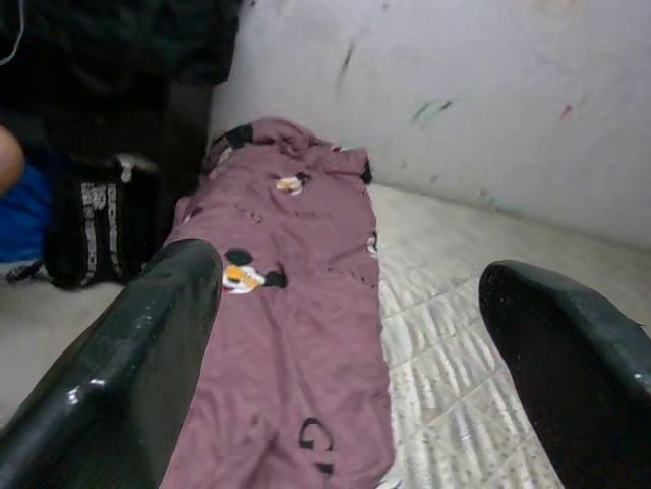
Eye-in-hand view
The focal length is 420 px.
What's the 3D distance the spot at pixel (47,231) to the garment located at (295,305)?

About 34.8 inches.

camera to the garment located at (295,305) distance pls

Depth: 27.0 inches.

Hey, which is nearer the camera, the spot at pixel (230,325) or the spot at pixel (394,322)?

The spot at pixel (230,325) is closer to the camera.

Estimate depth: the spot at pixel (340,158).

Maybe 51.1 inches.

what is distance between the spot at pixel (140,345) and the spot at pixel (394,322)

It's about 28.2 inches.

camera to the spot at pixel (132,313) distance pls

2.6 inches from the camera.

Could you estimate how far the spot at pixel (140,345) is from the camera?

2.4 inches, roughly.

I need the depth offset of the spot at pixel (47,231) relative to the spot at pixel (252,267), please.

by 15.1 inches

